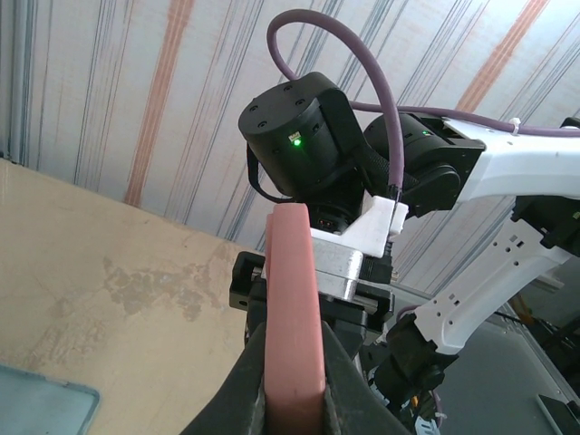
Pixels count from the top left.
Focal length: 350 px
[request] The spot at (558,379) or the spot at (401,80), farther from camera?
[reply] The spot at (558,379).
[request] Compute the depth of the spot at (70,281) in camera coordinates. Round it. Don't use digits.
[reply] Forty-nine centimetres.
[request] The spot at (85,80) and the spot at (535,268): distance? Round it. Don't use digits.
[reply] Seventy-five centimetres.
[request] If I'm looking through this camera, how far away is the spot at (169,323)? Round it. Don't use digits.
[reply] Fifty centimetres.
